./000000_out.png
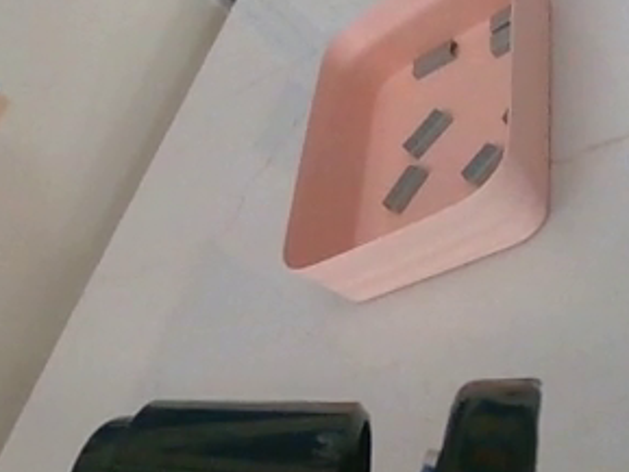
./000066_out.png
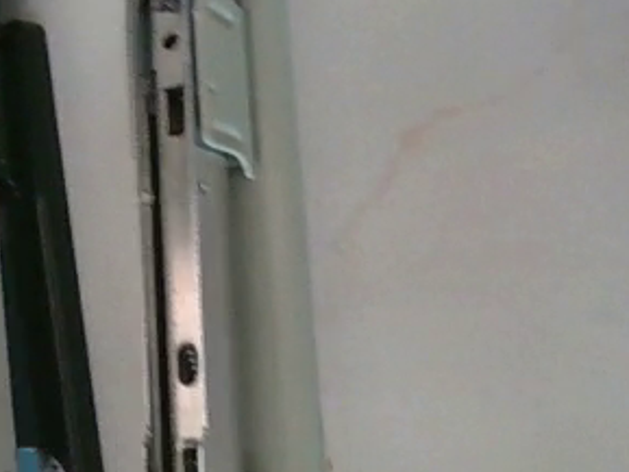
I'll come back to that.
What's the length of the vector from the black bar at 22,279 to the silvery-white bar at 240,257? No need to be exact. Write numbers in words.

Seven centimetres

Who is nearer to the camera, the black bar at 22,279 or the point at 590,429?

The point at 590,429

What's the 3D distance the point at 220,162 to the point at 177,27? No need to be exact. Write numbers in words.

Three centimetres

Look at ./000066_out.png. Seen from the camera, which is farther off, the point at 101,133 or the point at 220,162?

The point at 101,133

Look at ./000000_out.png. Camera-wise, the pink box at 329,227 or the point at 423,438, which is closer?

The point at 423,438

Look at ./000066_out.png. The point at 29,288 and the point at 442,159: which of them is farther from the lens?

The point at 29,288

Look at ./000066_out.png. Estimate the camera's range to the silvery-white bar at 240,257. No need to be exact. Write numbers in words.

Twenty centimetres

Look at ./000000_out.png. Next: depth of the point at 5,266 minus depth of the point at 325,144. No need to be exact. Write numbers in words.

Twenty-six centimetres

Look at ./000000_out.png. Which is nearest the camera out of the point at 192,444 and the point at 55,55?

The point at 192,444

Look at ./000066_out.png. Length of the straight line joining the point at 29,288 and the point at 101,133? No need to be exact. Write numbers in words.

Five centimetres

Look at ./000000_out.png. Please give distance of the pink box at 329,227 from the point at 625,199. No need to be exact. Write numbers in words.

Sixteen centimetres

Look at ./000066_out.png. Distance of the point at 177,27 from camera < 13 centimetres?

No

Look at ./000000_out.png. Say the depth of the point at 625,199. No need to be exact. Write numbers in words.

Thirty-six centimetres

